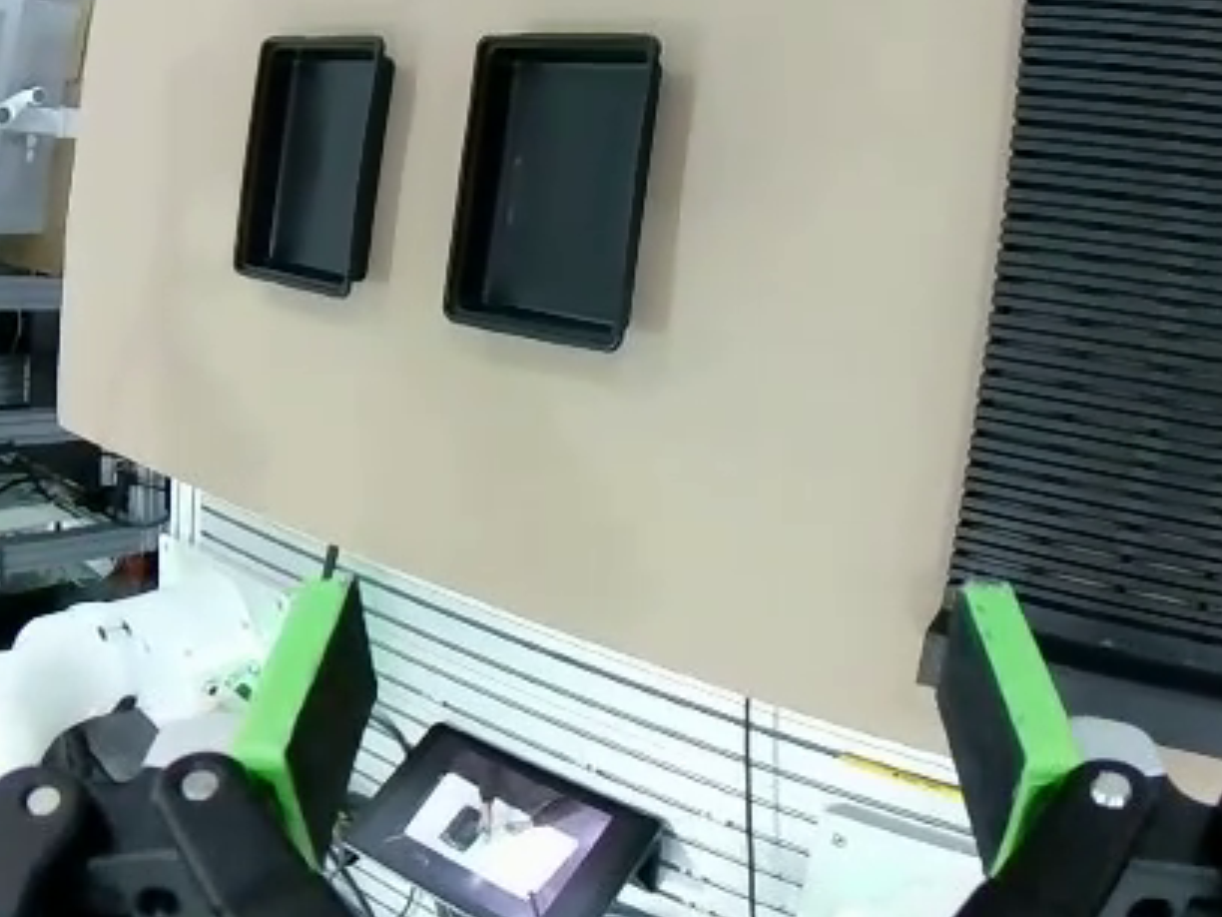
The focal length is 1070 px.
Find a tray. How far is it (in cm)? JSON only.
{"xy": [543, 253], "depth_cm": 69.2}
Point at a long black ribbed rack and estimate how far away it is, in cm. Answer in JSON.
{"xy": [1184, 169], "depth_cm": 46.8}
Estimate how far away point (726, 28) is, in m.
0.624
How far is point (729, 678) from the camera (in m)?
0.623
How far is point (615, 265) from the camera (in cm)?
66.5
